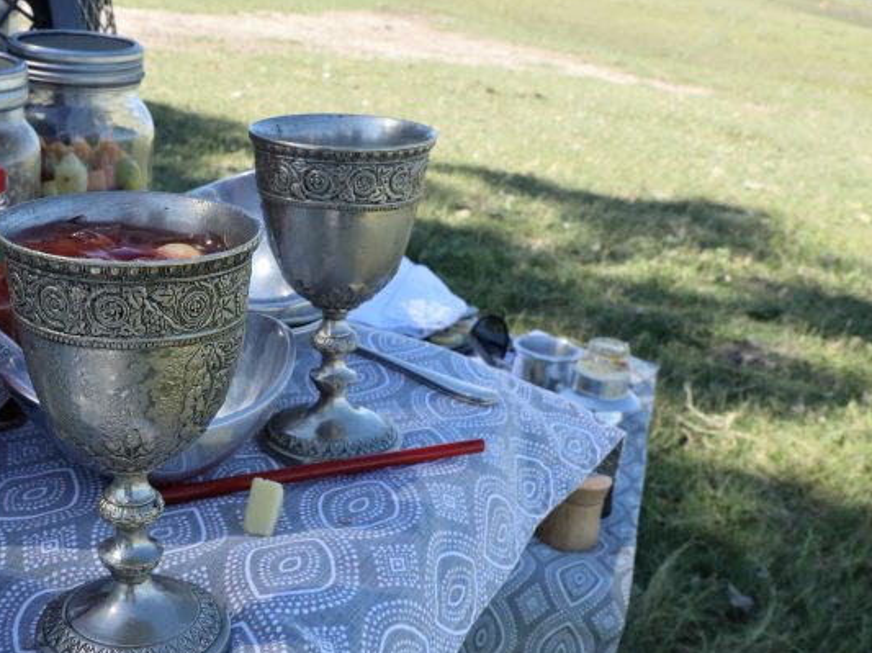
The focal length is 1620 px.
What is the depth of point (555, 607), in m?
0.96
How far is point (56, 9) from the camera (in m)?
0.92
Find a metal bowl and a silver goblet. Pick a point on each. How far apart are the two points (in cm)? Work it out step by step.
Metal bowl: pixel (229, 419), depth ~ 67.1 cm
Silver goblet: pixel (131, 418), depth ~ 52.0 cm
Difference across the image ~ 2.8 cm
Depth difference = 67.1 - 52.0 = 15.1 cm
Total distance = sqrt(difference across the image**2 + depth difference**2) = sqrt(2.8**2 + 15.1**2) = 15.4 cm
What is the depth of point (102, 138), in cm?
77.0
